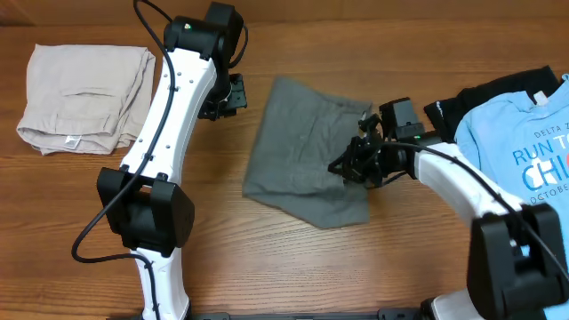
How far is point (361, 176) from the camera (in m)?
0.786
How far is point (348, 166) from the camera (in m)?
0.765
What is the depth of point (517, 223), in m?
0.479
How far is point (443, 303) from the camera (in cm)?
65.0
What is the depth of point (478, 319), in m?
0.548
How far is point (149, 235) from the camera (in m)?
0.515
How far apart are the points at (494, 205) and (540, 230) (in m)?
0.053
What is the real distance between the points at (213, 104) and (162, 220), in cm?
27.1
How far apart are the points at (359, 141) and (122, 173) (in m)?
0.465
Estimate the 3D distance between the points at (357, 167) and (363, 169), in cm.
1.5
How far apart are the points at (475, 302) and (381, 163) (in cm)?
30.6
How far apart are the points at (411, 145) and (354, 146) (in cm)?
15.5
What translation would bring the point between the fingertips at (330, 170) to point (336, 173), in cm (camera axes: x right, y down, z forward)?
0.9, 0.7, -3.1
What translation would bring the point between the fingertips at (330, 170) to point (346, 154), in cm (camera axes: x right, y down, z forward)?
2.8, -3.4, -4.0
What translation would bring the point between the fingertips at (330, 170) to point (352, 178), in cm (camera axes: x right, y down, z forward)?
3.6, 1.4, -6.6
